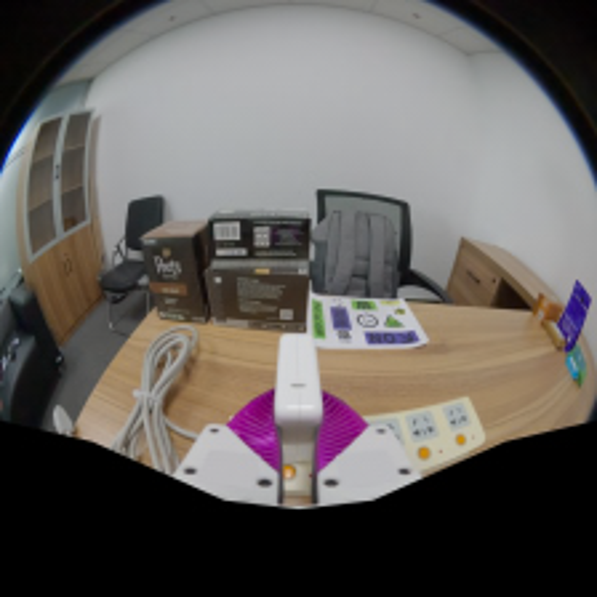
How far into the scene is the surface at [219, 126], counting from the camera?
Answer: 109 centimeters
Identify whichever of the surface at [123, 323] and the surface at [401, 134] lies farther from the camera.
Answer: The surface at [123, 323]
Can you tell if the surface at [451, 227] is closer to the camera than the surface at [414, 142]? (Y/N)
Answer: N
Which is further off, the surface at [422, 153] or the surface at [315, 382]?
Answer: The surface at [422, 153]
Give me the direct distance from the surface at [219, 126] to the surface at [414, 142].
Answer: 123 centimeters
